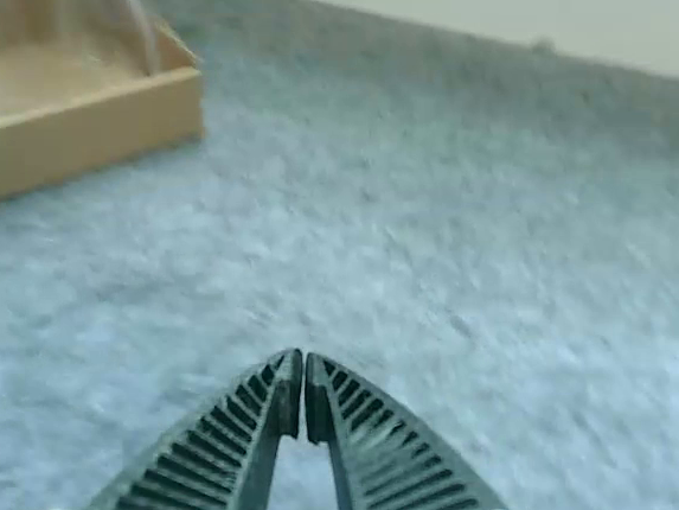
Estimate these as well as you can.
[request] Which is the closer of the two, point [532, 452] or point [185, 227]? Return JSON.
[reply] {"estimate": "point [532, 452]"}
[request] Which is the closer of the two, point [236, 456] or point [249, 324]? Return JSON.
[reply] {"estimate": "point [236, 456]"}
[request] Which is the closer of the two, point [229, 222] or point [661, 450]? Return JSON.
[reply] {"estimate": "point [661, 450]"}
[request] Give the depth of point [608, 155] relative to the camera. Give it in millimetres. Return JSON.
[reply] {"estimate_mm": 318}
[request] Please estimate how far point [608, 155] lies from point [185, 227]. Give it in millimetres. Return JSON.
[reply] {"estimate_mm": 246}
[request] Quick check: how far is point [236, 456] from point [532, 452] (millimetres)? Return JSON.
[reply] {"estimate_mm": 142}
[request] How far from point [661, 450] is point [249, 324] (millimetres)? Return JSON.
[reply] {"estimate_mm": 166}
